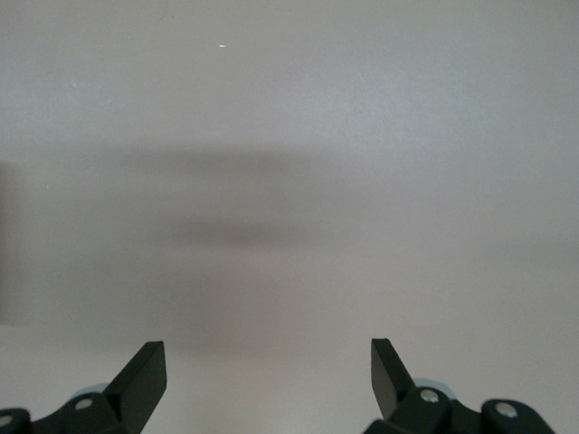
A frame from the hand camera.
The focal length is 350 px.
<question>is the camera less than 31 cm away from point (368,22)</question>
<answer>no</answer>
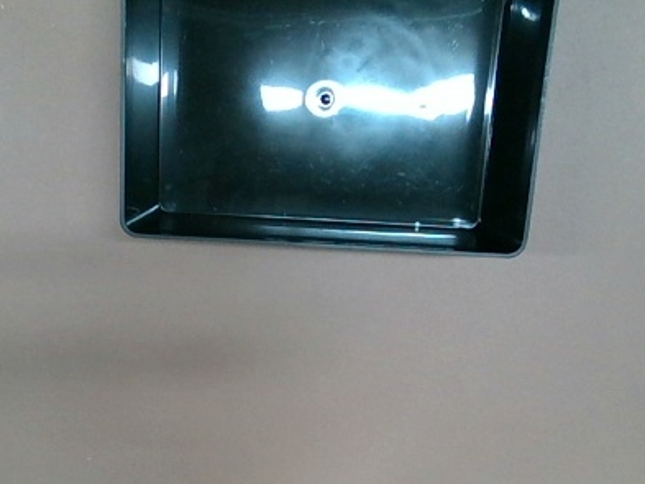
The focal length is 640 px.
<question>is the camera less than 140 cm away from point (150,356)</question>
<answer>yes</answer>
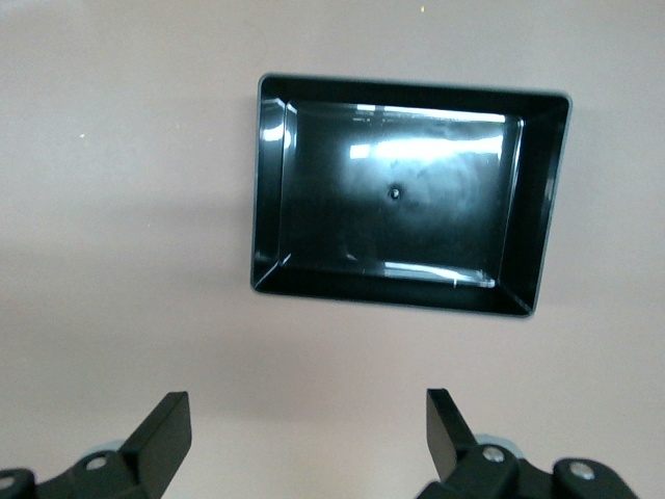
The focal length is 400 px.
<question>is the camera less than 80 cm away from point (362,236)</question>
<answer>yes</answer>
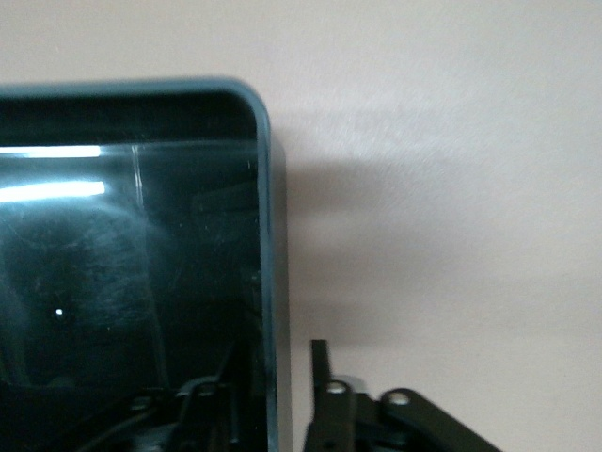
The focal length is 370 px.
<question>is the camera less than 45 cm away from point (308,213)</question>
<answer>yes</answer>
